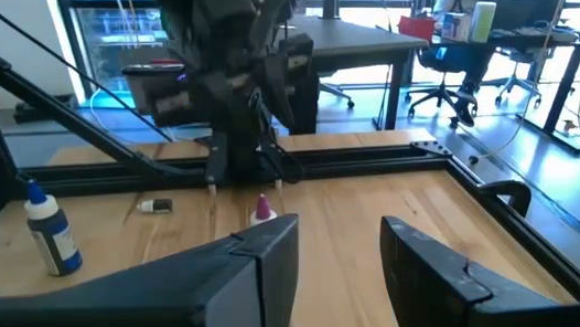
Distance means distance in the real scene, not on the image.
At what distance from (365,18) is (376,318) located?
3470mm

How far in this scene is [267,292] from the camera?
2.61 inches

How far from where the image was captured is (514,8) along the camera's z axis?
2.294 metres

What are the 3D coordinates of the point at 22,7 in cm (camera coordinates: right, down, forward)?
(-215.6, -125.9, 301.6)

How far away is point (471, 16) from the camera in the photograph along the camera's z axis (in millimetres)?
2146

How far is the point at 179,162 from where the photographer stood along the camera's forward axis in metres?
0.639

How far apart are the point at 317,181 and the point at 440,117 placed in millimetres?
3010

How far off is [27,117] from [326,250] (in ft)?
11.032

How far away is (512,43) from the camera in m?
2.205

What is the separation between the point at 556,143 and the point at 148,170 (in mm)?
3284

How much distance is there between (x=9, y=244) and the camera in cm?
48.2

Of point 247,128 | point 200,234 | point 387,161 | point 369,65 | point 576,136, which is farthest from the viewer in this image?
point 576,136

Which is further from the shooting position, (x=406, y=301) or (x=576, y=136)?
(x=576, y=136)

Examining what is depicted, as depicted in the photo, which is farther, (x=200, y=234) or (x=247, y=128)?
(x=247, y=128)

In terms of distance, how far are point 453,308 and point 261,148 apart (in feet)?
1.773

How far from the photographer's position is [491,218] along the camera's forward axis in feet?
1.688

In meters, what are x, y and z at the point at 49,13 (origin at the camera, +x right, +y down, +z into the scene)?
(-1.981, -1.230, 3.061)

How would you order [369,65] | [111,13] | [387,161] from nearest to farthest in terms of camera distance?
1. [387,161]
2. [369,65]
3. [111,13]

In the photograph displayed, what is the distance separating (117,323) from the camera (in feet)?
0.118

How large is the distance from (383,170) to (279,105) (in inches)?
13.20

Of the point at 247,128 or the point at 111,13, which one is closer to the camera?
the point at 247,128

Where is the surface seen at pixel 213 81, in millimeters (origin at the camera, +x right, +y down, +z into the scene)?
(-75, -81, 360)

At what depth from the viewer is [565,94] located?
2.769 meters
